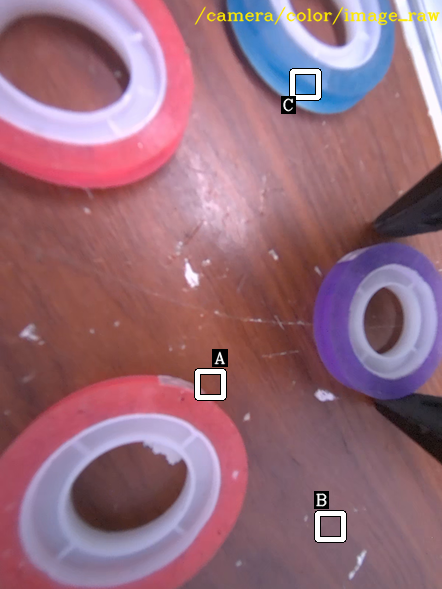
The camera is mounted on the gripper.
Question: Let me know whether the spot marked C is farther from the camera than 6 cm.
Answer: Yes.

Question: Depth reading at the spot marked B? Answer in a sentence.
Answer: That's 7.7 cm.

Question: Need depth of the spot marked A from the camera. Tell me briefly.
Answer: Maybe 6.9 cm.

